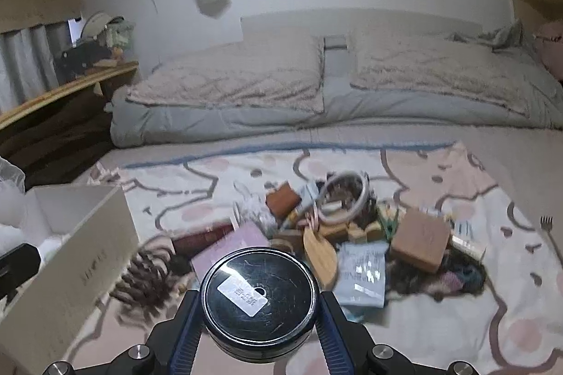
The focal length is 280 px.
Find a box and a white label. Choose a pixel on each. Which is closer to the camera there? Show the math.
Box: at (88, 245), depth ~ 33.7 cm
White label: at (258, 300), depth ~ 10.8 cm
Comparison: 10.8 < 33.7
Closer to the camera: white label
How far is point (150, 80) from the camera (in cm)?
89.5
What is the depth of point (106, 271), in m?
0.374
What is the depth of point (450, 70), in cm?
68.5
